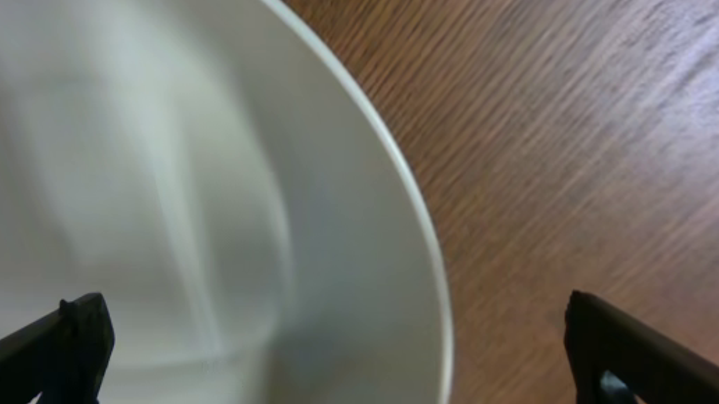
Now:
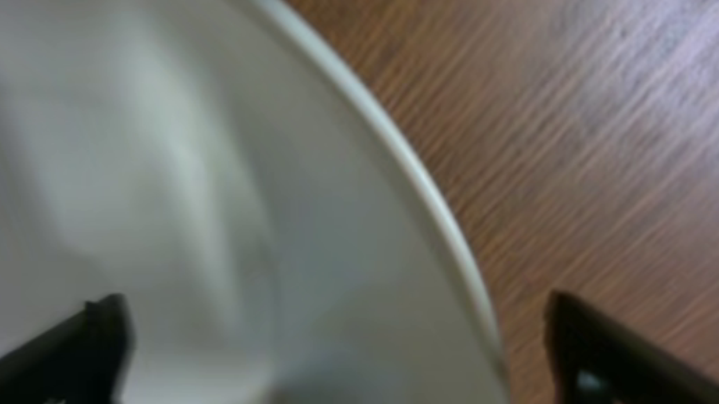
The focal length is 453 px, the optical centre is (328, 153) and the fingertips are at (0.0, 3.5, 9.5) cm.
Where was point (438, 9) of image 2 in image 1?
[407, 18]
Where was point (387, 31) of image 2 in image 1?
[367, 34]
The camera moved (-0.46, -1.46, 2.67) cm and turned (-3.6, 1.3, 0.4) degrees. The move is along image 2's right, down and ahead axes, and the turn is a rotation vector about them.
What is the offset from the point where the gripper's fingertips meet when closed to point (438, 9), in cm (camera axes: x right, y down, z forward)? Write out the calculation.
In image 1: (407, 18)
Lens distortion: small
Without the rotation = (407, 18) rotated by (3.6, -1.3, -0.4) degrees = (397, -14)
Shift in x = 397 − 438 = -41 px
Pixels from centre = 397 − 328 = 69 px
Depth = (focal length × move right − pixels from centre × move ahead) / shift = (453 × (-0.46) − 69 × 2.67) / (-41) = (-208.38 − 184.23) / (-41) = -392.61 / (-41) = 9.6 cm
Right of the camera = (x − centre x) × depth / focal length = (438 − 328) × 9.6 / 453 = 2.3 cm
Down from the camera = (y − centre y) × depth / focal length = (9 − 153) × 9.6 / 453 = -3.1 cm
Offset = (right, down, depth) − fingertips = (2.3, -3.1, 9.6) − (0.0, 3.5, 9.5) = (2.3, -6.6, 0.1) cm
If I closed now, would that point be between the fingertips? no
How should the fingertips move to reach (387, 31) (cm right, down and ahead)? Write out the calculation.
In image 1: (367, 34)
Lens distortion: small
Without the rotation = (367, 34) rotated by (3.6, -1.3, -0.4) degrees = (356, 3)
Shift in x = 356 − 387 = -31 px
Pixels from centre = 356 − 328 = 28 px
Depth = (focal length × move right − pixels from centre × move ahead) / shift = (453 × (-0.46) − 28 × 2.67) / (-31) = (-208.38 − 74.76) / (-31) = -283.14 / (-31) = 9.1 cm
Right of the camera = (x − centre x) × depth / focal length = (387 − 328) × 9.1 / 453 = 1.2 cm
Down from the camera = (y − centre y) × depth / focal length = (31 − 153) × 9.1 / 453 = -2.5 cm
Offset = (right, down, depth) − fingertips = (1.2, -2.5, 9.1) − (0.0, 3.5, 9.5) = (1.2, -6.0, -0.4) cm
If I closed now, would that point be between the fingertips? no
